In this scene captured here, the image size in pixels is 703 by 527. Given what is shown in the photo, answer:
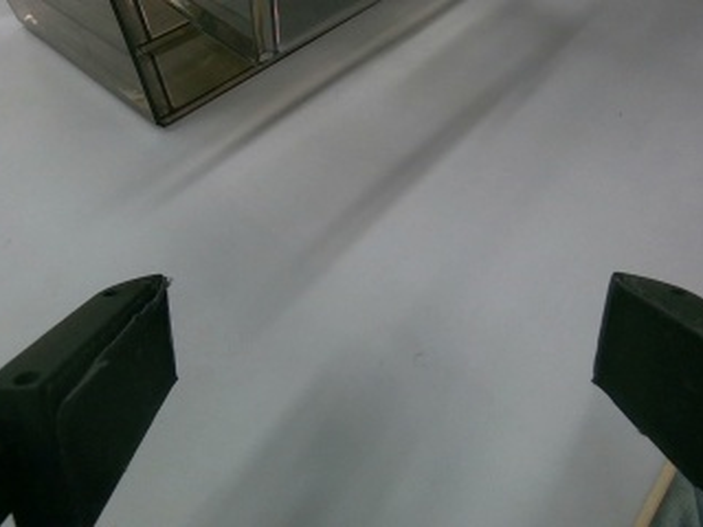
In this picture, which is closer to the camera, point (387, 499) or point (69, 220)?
point (387, 499)

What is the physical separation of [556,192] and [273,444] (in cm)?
15.1

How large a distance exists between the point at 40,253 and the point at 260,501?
12.4cm

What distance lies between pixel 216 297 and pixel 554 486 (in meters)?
0.123

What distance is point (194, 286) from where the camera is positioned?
172mm

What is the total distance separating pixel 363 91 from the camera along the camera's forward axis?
0.235 m

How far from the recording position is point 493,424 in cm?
14.9

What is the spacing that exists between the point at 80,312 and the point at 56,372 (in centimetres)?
1.7

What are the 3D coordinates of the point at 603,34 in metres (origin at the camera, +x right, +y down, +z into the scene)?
(0.140, -0.128, 0.268)

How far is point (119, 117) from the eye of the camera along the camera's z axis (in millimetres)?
219

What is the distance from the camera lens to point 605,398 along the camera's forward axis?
0.507ft

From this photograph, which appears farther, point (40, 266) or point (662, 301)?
point (40, 266)

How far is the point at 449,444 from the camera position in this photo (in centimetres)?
14.5

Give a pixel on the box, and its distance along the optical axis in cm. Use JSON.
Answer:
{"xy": [159, 66], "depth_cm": 19.5}

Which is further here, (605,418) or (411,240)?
(411,240)

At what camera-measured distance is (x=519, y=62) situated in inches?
9.90

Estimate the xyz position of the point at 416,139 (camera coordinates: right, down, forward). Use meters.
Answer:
(0.029, -0.056, 0.217)

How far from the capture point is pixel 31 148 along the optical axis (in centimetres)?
20.6
